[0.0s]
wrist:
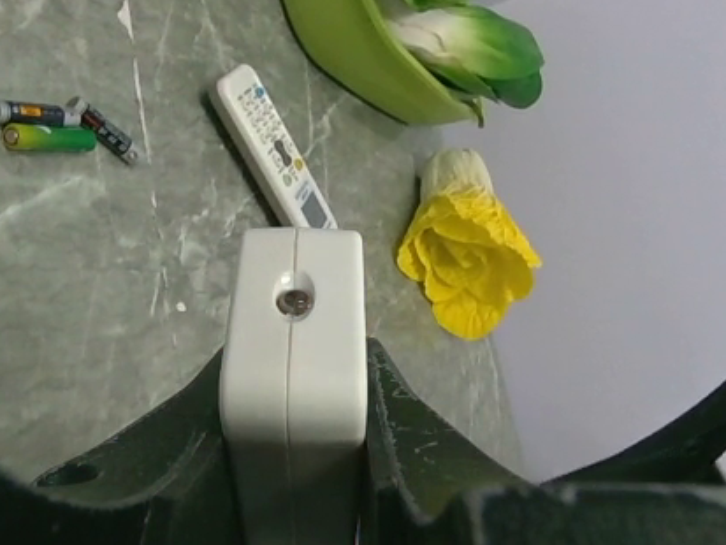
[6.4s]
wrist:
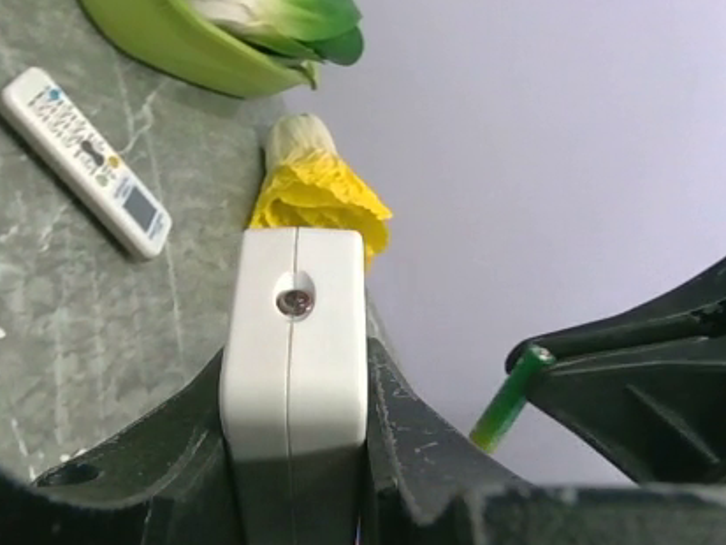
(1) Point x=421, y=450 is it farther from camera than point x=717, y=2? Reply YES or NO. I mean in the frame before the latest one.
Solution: NO
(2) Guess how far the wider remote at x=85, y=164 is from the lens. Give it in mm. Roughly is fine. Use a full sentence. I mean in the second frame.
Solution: Seen from the camera, the wider remote at x=85, y=164 lies at a depth of 405 mm.
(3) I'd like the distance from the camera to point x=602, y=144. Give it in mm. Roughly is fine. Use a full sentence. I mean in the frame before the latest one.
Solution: The photo places point x=602, y=144 at a depth of 879 mm.
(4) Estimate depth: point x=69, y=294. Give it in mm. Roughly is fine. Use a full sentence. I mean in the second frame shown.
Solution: Point x=69, y=294 lies at roughly 378 mm from the camera.
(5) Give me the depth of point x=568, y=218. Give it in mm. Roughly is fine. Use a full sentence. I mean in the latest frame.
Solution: The camera is separated from point x=568, y=218 by 845 mm.
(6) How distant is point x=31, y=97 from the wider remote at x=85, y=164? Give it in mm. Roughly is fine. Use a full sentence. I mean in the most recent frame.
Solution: Going straight from the wider remote at x=85, y=164 to point x=31, y=97 covers 47 mm.
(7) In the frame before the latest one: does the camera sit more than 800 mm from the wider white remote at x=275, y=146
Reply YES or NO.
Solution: NO
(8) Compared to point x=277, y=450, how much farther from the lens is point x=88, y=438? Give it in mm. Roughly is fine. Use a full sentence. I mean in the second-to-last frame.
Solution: Point x=88, y=438 is more remote from the camera than point x=277, y=450 by 174 mm.
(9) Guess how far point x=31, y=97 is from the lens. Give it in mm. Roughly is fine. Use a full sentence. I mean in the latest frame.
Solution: Point x=31, y=97 is at a depth of 387 mm.
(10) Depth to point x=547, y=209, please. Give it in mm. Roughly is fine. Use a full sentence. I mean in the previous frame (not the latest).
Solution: The estimated depth of point x=547, y=209 from the camera is 897 mm.
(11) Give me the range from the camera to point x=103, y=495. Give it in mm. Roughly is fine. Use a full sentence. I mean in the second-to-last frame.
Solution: The depth of point x=103, y=495 is 73 mm.
